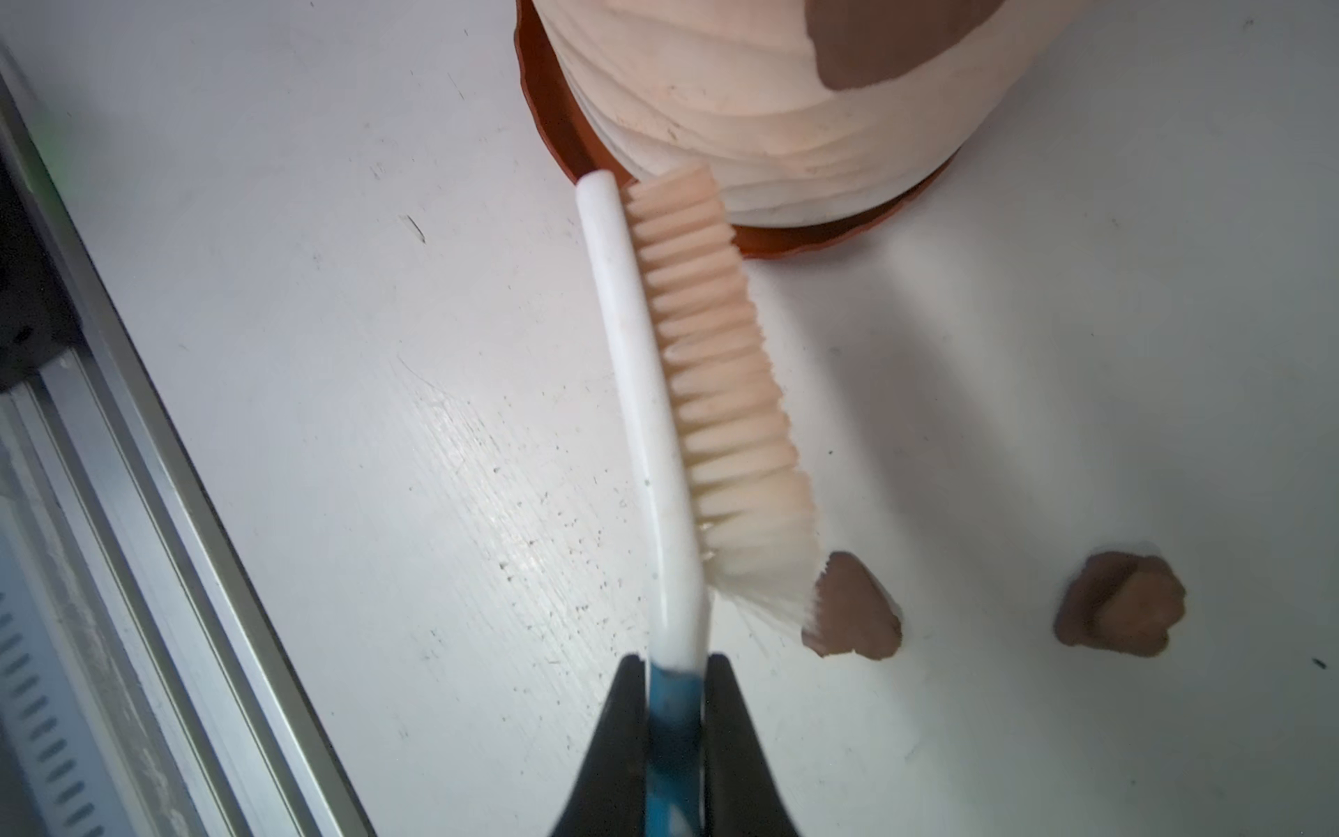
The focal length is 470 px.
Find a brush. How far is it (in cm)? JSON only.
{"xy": [727, 498], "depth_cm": 8.4}
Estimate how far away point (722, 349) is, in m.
0.09
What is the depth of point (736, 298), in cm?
9.7
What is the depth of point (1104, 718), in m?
0.20
